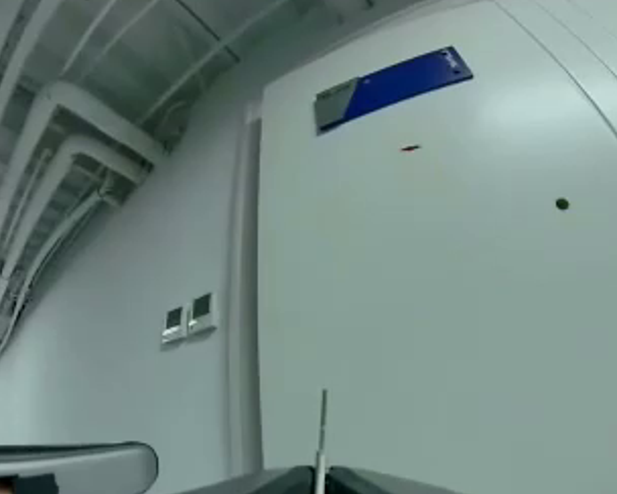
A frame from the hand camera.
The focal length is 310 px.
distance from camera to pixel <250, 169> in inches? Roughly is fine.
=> 28 inches
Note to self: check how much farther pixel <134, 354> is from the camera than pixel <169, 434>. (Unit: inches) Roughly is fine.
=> 7 inches
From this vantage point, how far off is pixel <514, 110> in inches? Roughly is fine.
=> 15 inches
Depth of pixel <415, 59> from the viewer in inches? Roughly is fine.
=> 21 inches
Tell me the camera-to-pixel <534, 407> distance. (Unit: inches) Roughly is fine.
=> 9 inches
